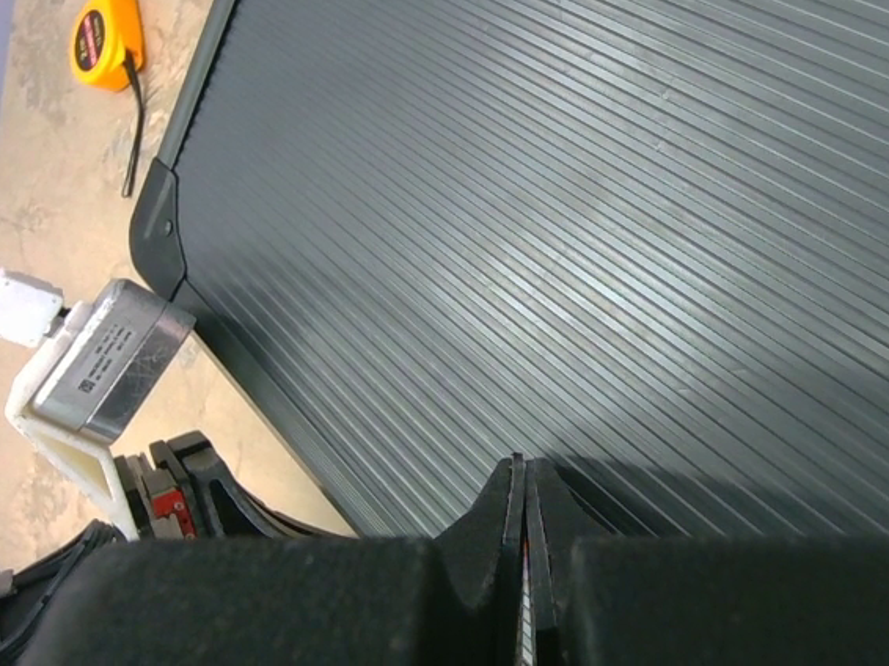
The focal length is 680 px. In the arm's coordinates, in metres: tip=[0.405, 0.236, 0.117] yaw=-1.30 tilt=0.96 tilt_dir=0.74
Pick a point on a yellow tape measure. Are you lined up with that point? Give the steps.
Yellow tape measure: at (106, 36)
Going straight down, the gripper lands at: (545, 460)
Error right in the picture ≈ -0.370 m
Error up in the picture ≈ 0.227 m
Picture right, in the arm's axes = (cos(yaw), sin(yaw)) = (cos(-1.30), sin(-1.30)) = (0.267, -0.964)
Picture up, in the arm's axes = (-sin(yaw), cos(yaw)) = (0.964, 0.267)
Move = error right × picture right + error up × picture up = -0.370 × (0.267, -0.964) + 0.227 × (0.964, 0.267) = (0.120, 0.417) m
Target = tip + move = (0.405, 0.236) + (0.120, 0.417) = (0.525, 0.653) m
Length of the move = √(0.120² + 0.417²) = 0.434 m
Lined up (within 0.02 m)? 0.434 ≥ 0.02, so no
